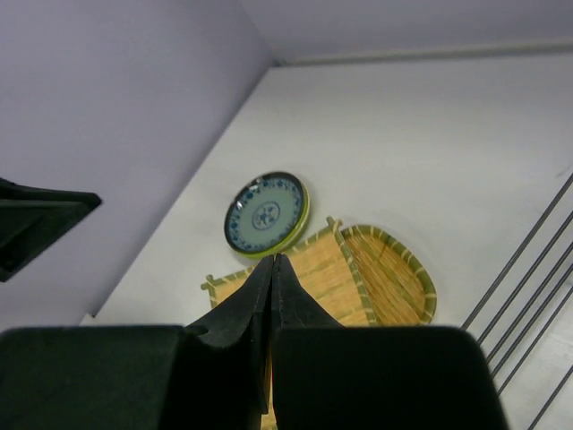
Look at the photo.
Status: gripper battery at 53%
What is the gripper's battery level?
The gripper's battery is at 53%.
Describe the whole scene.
A white surface meets pale greyish-purple walls, and a dark gripper reaches in from the bottom of the view. A bluish round dish with a green rim sits near a square tan plate and a round tan plate, both edged in green. Thin parallel metal bars run along the right side, and a dark pointed object pokes in from the left.
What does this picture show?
A dark gripper is above a white surface that holds a patterned round dish, a square tan plate and a round tan plate, with thin metal bars to the right.
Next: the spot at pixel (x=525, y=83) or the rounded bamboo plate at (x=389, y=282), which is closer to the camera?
The rounded bamboo plate at (x=389, y=282)
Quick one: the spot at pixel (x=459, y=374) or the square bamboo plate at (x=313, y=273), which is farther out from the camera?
The square bamboo plate at (x=313, y=273)
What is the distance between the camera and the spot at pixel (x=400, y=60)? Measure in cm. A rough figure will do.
~65 cm
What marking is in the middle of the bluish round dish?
A round, flower-like design
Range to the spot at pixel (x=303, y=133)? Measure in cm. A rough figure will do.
~67 cm
